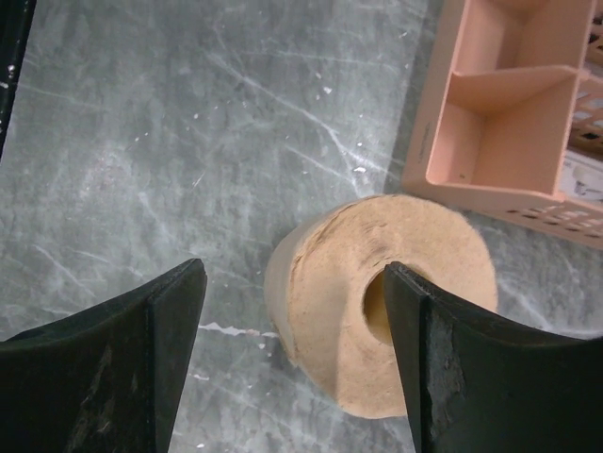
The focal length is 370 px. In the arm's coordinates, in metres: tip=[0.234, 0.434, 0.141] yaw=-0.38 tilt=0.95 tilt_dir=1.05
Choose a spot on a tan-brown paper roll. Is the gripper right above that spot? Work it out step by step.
Tan-brown paper roll: pixel (325, 306)
Spot straight below the gripper: (292, 262)
Error right in the picture: about 0.016 m
Error up in the picture: about -0.021 m
Picture right, in the arm's axes = (cos(yaw), sin(yaw)) = (cos(-0.38), sin(-0.38)) = (0.929, -0.371)
Picture up, in the arm's axes = (-sin(yaw), cos(yaw)) = (0.371, 0.929)
Move = error right * picture right + error up * picture up = 0.016 * (0.929, -0.371) + (-0.021) * (0.371, 0.929) = (0.007, -0.025) m
Goal = tip + move = (0.234, 0.434) + (0.007, -0.025) = (0.241, 0.409) m
Distance to move = sqrt(0.007^2 + (-0.025)^2) = 0.026 m
Lined up (within 0.02 m)? 0.026 >= 0.02, so no
